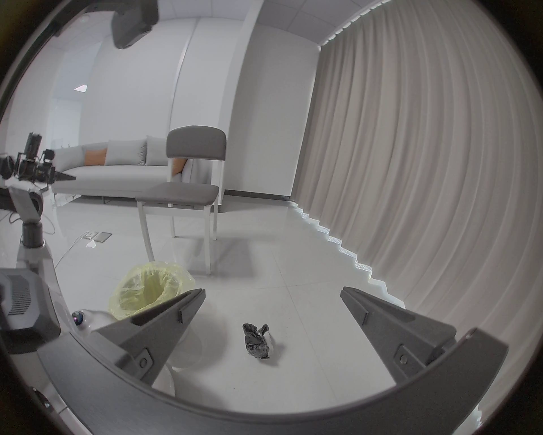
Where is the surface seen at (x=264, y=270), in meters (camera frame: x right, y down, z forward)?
(-0.040, 0.336, 0.908)

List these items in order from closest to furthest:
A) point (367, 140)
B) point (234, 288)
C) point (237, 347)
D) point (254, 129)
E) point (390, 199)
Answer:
point (237, 347) → point (234, 288) → point (390, 199) → point (367, 140) → point (254, 129)

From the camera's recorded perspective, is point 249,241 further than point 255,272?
Yes

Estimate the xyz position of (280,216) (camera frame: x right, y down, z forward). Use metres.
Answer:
(0.122, -0.018, 1.851)

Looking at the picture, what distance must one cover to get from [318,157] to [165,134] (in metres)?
2.170

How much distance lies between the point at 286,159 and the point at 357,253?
174.8cm

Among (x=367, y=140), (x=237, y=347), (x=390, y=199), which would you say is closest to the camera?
(x=237, y=347)

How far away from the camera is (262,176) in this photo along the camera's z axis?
89.84 inches

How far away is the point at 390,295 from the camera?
78.4 cm

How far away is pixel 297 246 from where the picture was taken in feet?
4.105

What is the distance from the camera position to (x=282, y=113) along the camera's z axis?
76.77 inches

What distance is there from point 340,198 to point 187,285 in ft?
4.636

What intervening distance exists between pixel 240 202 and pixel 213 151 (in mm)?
1233

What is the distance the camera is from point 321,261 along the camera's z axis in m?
1.099

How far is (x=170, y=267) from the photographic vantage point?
0.466 metres

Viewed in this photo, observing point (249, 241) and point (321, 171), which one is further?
point (321, 171)

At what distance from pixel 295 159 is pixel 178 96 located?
205.5 centimetres

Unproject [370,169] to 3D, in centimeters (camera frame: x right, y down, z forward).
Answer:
(81.8, -40.0, 103.8)

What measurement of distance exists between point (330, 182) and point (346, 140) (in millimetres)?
501

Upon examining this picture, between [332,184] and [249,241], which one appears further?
[332,184]

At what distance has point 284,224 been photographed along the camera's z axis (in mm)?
1651

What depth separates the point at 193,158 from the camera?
82.0 cm

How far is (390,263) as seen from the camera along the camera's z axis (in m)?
0.841
